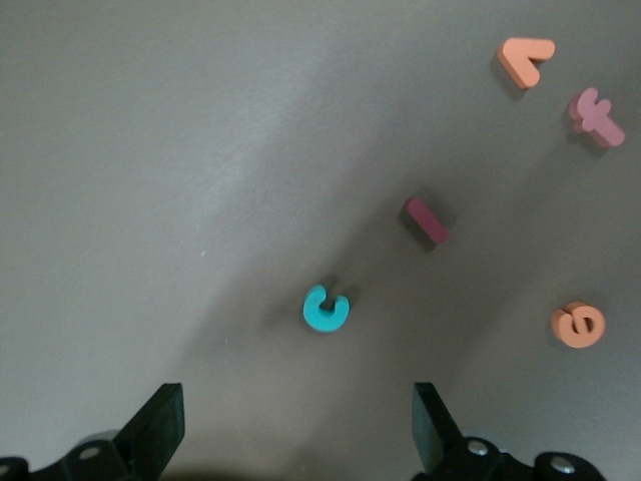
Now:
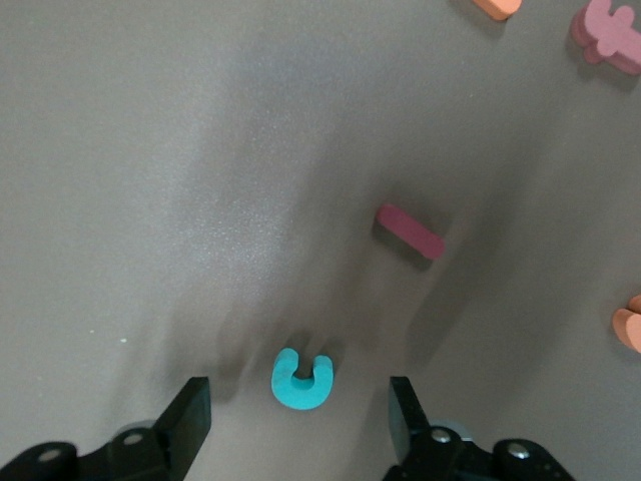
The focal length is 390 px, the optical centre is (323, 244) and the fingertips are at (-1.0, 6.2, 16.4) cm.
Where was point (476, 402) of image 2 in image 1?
[444, 357]
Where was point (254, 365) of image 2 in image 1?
[294, 291]
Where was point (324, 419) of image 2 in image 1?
[337, 340]
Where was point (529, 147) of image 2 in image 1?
[522, 181]
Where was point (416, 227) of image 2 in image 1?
[431, 218]
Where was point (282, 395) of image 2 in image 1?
[310, 317]
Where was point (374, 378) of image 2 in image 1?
[377, 319]
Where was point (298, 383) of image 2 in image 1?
[322, 311]
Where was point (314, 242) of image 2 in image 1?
[356, 212]
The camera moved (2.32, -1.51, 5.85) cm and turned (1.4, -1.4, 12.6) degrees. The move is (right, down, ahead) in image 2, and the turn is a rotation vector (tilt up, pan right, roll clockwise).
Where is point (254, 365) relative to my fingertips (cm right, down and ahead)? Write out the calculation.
In image 1: (294, 291)
Lens distortion: small
With the camera's turn undone = (294, 291) rotated by (-1.4, 1.4, -12.6) degrees = (315, 305)
Shift in x = 315 - 254 = 61 px
Pixels from centre = 315 - 323 = -8 px
Depth = (focal length * move right - pixels from centre * move ahead) / shift = (390 * 2.32 - (-8) * 5.85) / 61 = (904.8 - (-46.8)) / 61 = 951.6 / 61 = 15.6 cm
Right of the camera = (x - centre x) * depth / focal length = (254 - 323) * 15.6 / 390 = -2.8 cm
Down from the camera = (y - centre y) * depth / focal length = (365 - 244) * 15.6 / 390 = 4.8 cm
From the fingertips = (right, down, depth) - fingertips = (-2.8, 4.8, 15.6) - (-1.0, 6.2, 16.4) = (-1.8, -1.4, -0.8) cm
If I closed now, would that point be between the fingertips? maybe
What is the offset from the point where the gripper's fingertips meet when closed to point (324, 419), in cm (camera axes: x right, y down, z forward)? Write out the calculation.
In image 1: (337, 340)
Lens distortion: small
With the camera's turn undone = (337, 340) rotated by (-1.4, 1.4, -12.6) degrees = (368, 344)
Shift in y = 344 - 419 = -75 px
Pixels from centre = 344 - 244 = 100 px
Depth = (focal length * move down - pixels from centre * move ahead) / shift = (390 * (-1.51) - 100 * 5.85) / (-75) = (-588.9 - 585) / (-75) = -1173.9 / (-75) = 15.7 cm
Right of the camera = (x - centre x) * depth / focal length = (324 - 323) * 15.7 / 390 = 0.0 cm
Down from the camera = (y - centre y) * depth / focal length = (419 - 244) * 15.7 / 390 = 7.0 cm
From the fingertips = (right, down, depth) - fingertips = (0.0, 7.0, 15.7) - (-1.0, 6.2, 16.4) = (1.0, 0.8, -0.7) cm
If I closed now, would that point be between the fingertips? yes
